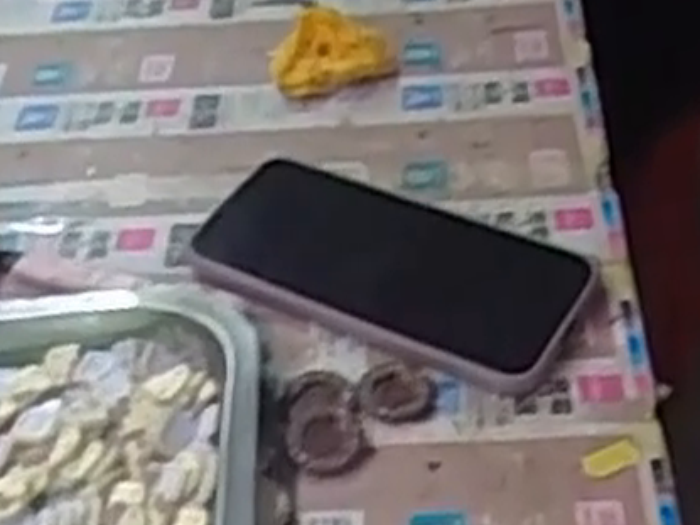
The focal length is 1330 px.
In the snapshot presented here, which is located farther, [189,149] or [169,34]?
[169,34]

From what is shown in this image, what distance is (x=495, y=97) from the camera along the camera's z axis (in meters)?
0.636

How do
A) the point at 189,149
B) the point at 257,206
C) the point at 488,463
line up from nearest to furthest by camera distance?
the point at 488,463, the point at 257,206, the point at 189,149

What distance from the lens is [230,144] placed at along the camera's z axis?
2.055ft

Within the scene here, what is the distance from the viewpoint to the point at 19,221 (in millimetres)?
599

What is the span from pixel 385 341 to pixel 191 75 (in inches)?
8.63

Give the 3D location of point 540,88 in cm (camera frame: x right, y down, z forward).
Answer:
(9.2, -8.4, 64.3)

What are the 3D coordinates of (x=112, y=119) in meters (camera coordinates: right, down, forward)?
(-0.118, -0.071, 0.654)

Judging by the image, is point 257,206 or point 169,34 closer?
point 257,206

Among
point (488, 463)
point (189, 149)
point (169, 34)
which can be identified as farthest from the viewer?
point (169, 34)

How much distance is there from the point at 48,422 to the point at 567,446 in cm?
19.0

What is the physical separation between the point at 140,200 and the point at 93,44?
0.462 ft

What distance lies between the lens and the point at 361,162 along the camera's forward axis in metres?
0.602

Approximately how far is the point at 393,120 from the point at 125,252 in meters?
0.144

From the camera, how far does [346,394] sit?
19.75 inches

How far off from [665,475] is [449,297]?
0.351 ft

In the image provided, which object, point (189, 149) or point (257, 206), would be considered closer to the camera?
point (257, 206)

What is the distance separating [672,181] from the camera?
1324 mm

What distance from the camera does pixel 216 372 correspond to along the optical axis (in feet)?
1.652

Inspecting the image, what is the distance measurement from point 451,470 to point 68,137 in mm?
277

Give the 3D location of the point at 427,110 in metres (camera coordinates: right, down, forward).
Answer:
(0.037, -0.072, 0.632)

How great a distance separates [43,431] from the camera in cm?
49.2

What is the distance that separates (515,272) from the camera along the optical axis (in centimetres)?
54.1
